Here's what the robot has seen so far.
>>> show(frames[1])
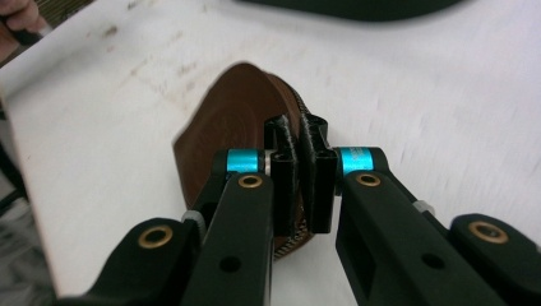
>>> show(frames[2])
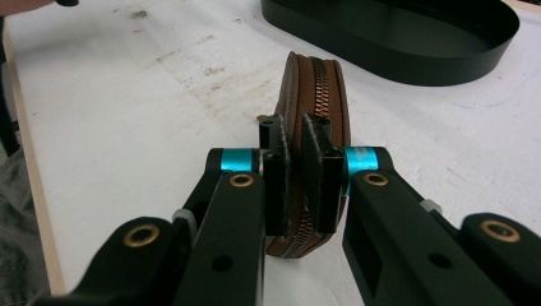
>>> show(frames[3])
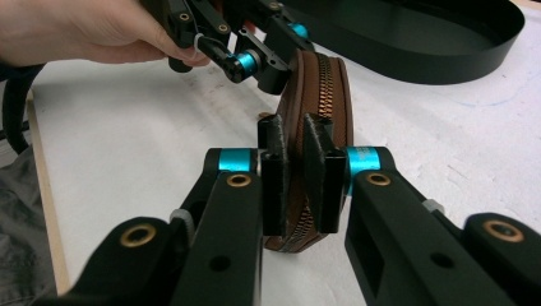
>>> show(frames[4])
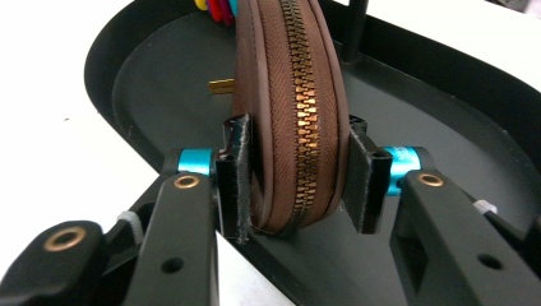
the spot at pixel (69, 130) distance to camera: 0.189 meters.
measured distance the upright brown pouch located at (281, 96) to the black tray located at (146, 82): 0.154 meters.
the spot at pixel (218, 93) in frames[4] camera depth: 0.191 meters.
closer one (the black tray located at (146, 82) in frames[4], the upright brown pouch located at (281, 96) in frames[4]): The upright brown pouch.
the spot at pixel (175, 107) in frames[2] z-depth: 0.260 meters.
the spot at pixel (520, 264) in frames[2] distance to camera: 0.049 meters.
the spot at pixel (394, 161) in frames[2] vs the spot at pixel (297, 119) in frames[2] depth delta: 0.084 meters.
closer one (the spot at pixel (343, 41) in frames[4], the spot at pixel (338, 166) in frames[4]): The spot at pixel (338, 166) in frames[4].
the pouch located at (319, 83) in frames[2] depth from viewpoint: 0.122 meters.
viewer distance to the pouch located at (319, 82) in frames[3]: 0.127 meters.
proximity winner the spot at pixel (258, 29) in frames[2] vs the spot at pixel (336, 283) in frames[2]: The spot at pixel (336, 283) in frames[2].
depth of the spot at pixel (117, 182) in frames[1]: 0.214 meters.
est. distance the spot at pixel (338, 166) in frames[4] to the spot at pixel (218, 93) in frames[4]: 0.122 meters.
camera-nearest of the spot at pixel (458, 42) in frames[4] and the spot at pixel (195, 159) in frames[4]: The spot at pixel (195, 159) in frames[4].
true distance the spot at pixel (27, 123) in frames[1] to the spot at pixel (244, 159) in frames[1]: 0.356 meters.
